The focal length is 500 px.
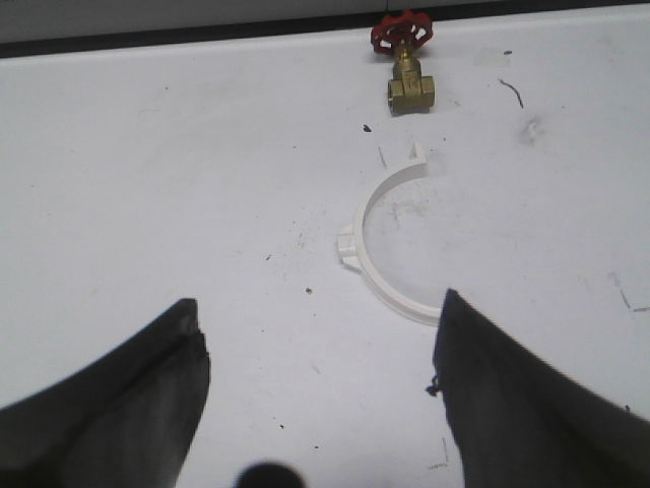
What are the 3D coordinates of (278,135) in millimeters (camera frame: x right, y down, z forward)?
(-38, -69, 400)

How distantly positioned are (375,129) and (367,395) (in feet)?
0.669

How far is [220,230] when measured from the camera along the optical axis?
1.188 ft

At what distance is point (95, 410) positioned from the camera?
0.233ft

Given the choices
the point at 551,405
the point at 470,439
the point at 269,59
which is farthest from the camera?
the point at 269,59

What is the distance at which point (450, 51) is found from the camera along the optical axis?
0.436 meters

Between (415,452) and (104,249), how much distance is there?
24.8cm

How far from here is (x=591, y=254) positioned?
13.64 inches

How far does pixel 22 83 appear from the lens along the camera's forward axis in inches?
16.96

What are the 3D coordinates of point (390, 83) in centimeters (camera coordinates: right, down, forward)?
(5.1, -10.9, 39.6)

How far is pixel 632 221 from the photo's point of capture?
0.357 meters

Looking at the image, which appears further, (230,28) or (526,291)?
(230,28)

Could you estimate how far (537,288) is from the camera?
0.336 metres

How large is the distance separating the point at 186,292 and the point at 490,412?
0.280 metres

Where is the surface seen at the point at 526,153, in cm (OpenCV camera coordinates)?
(15.5, -5.3, 38.6)

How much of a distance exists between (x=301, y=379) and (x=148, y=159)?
8.18 inches

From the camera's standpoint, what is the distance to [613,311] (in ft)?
1.075

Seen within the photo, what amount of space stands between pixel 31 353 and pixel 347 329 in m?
0.204

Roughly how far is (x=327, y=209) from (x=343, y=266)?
0.153 ft

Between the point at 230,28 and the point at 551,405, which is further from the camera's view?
the point at 230,28

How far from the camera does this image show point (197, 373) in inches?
4.34

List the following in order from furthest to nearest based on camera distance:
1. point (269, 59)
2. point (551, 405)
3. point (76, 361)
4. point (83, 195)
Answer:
point (269, 59) → point (83, 195) → point (76, 361) → point (551, 405)
